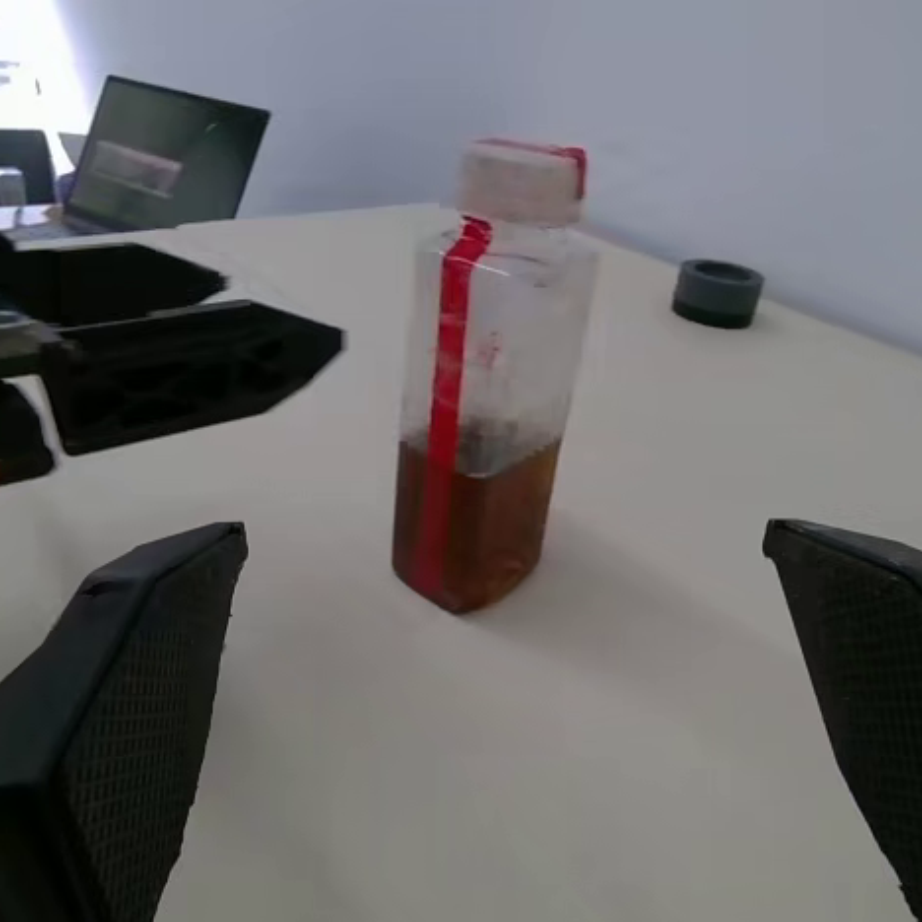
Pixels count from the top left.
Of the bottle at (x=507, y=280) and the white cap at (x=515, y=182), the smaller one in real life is the white cap.
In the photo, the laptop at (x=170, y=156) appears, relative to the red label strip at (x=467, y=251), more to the left.
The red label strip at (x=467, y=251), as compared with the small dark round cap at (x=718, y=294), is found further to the left in the image.
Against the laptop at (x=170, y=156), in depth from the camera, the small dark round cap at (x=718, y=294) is closer.
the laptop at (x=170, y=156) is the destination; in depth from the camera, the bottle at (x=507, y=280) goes farther
